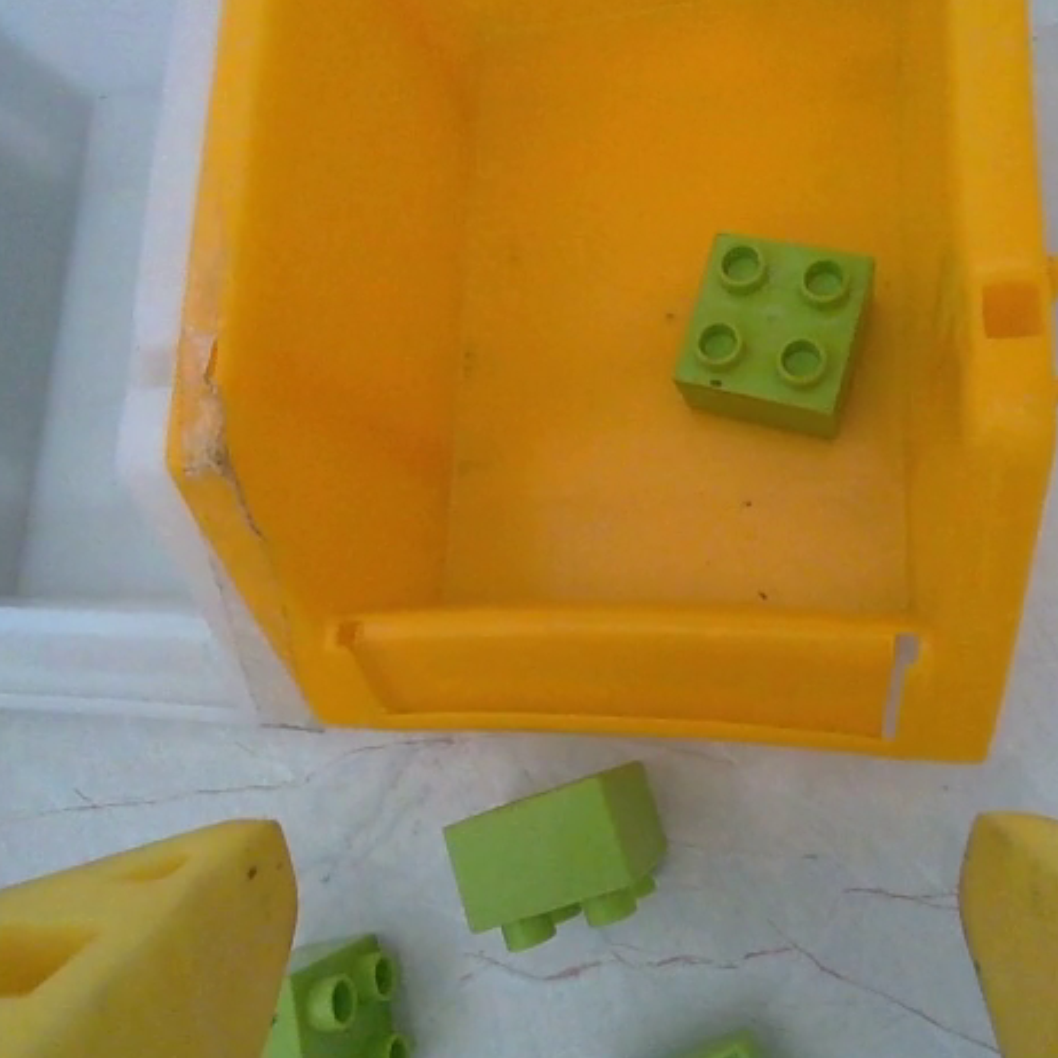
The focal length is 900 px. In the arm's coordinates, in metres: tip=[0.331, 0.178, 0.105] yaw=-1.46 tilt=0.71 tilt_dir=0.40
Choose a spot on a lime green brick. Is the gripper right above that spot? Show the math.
Lime green brick: at (333, 1013)
Where the gripper would land: (732, 796)
Error right in the picture ≈ -0.073 m
Error up in the picture ≈ -0.037 m
Picture right, in the arm's axes = (cos(yaw), sin(yaw)) = (cos(-1.46), sin(-1.46)) = (0.111, -0.994)
Picture up, in the arm's axes = (-sin(yaw), cos(yaw)) = (0.994, 0.111)
Move = error right * picture right + error up * picture up = -0.073 * (0.111, -0.994) + (-0.037) * (0.994, 0.111) = (-0.045, 0.068) m
New position = tip + move = (0.331, 0.178) + (-0.045, 0.068) = (0.286, 0.246) m
Length of the move = sqrt((-0.045)^2 + 0.068^2) = 0.082 m
Lined up (within 0.02 m)? 0.082 >= 0.02, so no
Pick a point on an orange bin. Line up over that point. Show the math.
Orange bin: at (461, 493)
Where the gripper would land: (732, 796)
Error right in the picture ≈ -0.058 m
Error up in the picture ≈ 0.066 m
Picture right, in the arm's axes = (cos(yaw), sin(yaw)) = (cos(-1.46), sin(-1.46)) = (0.111, -0.994)
Picture up, in the arm's axes = (-sin(yaw), cos(yaw)) = (0.994, 0.111)
Move = error right * picture right + error up * picture up = -0.058 * (0.111, -0.994) + 0.066 * (0.994, 0.111) = (0.059, 0.065) m
New position = tip + move = (0.331, 0.178) + (0.059, 0.065) = (0.390, 0.243) m
Length of the move = sqrt(0.059^2 + 0.065^2) = 0.088 m
Lined up already (within 0.02 m)? 0.088 >= 0.02, so no
